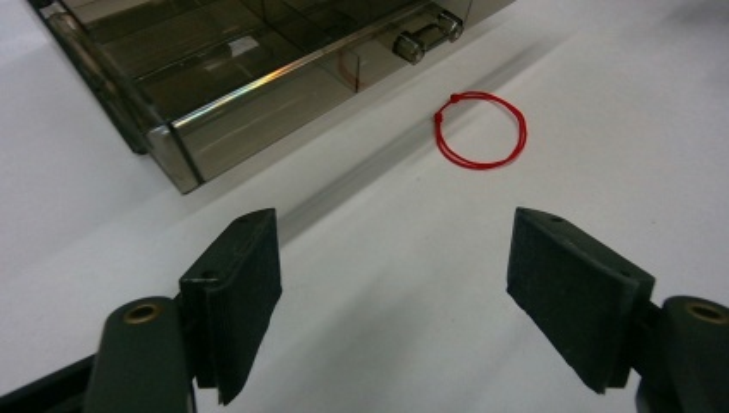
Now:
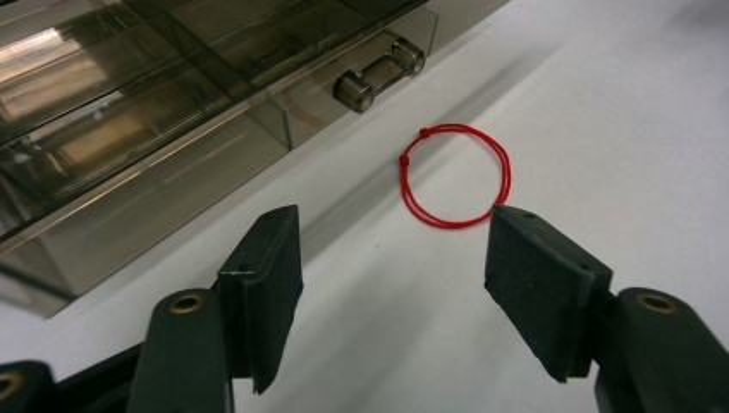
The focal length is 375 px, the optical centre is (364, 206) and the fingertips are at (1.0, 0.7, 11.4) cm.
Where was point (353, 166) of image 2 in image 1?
[395, 120]
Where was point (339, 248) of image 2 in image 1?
[387, 179]
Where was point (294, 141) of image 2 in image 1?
[360, 84]
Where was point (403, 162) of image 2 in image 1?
[437, 119]
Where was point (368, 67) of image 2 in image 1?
[419, 31]
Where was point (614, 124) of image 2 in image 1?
[614, 98]
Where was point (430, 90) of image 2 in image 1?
[458, 67]
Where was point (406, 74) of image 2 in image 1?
[448, 39]
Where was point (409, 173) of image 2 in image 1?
[442, 127]
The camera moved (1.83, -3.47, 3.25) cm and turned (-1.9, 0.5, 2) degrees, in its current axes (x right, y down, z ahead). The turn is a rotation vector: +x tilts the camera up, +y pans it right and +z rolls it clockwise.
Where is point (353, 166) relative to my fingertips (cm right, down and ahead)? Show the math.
Match in image 1: (395, 120)
Lens distortion: small
Without the rotation = (395, 120) rotated by (1.9, -0.5, -2) degrees = (389, 106)
Disparity in y = 106 - 166 = -60 px
Pixels from centre = 106 - 206 = -100 px
Depth = (focal length * move down - pixels from centre * move ahead) / disparity = (375 * (-3.47) - (-100) * 3.25) / (-60) = (-1301.25 - (-325)) / (-60) = -976.25 / (-60) = 16.3 cm
Right of the camera = (x - centre x) * depth / focal length = (353 - 364) * 16.3 / 375 = -0.5 cm
Down from the camera = (y - centre y) * depth / focal length = (166 - 206) * 16.3 / 375 = -1.7 cm
From the fingertips = (right, down, depth) - fingertips = (-0.5, -1.7, 16.3) - (1.0, 0.7, 11.4) = (-1.5, -2.4, 4.9) cm
Between the fingers? no
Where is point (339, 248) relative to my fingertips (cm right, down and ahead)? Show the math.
Match in image 1: (387, 179)
Lens distortion: small
Without the rotation = (387, 179) rotated by (1.9, -0.5, -2) degrees = (383, 166)
Disparity in y = 166 - 248 = -82 px
Pixels from centre = 166 - 206 = -40 px
Depth = (focal length * move down - pixels from centre * move ahead) / disparity = (375 * (-3.47) - (-40) * 3.25) / (-82) = (-1301.25 - (-130)) / (-82) = -1171.25 / (-82) = 14.3 cm
Right of the camera = (x - centre x) * depth / focal length = (339 - 364) * 14.3 / 375 = -1.0 cm
Down from the camera = (y - centre y) * depth / focal length = (248 - 206) * 14.3 / 375 = 1.6 cm
From the fingertips = (right, down, depth) - fingertips = (-1.0, 1.6, 14.3) - (1.0, 0.7, 11.4) = (-2.0, 0.9, 2.9) cm
Between the fingers? no
